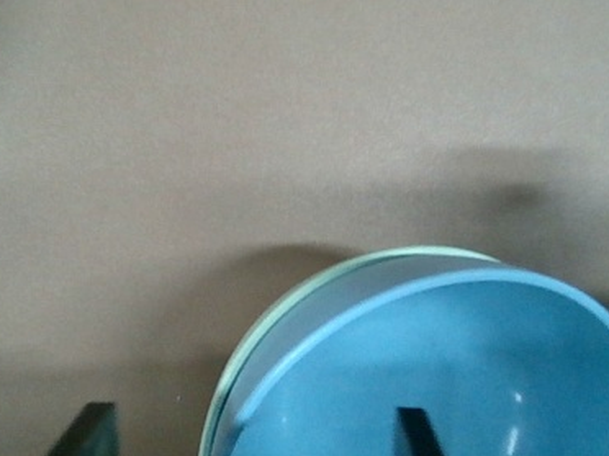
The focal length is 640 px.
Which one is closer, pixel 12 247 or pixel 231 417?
pixel 231 417

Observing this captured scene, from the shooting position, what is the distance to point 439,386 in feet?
0.746

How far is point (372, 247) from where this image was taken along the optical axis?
243 mm

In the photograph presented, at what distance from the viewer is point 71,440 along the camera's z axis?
0.135 m

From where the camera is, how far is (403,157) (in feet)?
0.799

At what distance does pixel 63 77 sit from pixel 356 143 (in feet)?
0.349

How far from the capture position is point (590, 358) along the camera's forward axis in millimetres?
197

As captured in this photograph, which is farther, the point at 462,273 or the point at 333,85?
the point at 333,85

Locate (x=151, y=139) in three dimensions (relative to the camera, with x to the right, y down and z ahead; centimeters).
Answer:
(-5.4, -3.1, 22.1)

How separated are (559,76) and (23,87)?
20.3cm

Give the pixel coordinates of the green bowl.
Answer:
(212, 429)

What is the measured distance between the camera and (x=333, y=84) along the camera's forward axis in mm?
235

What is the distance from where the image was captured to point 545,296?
0.631 ft

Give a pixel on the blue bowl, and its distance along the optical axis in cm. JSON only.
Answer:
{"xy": [503, 422], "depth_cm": 22.3}

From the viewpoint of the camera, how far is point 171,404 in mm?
230

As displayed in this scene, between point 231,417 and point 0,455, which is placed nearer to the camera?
point 231,417

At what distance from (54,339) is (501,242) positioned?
0.567 ft

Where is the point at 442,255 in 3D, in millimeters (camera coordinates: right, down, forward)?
(41, 8, 191)

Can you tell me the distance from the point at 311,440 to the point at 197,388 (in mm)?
45
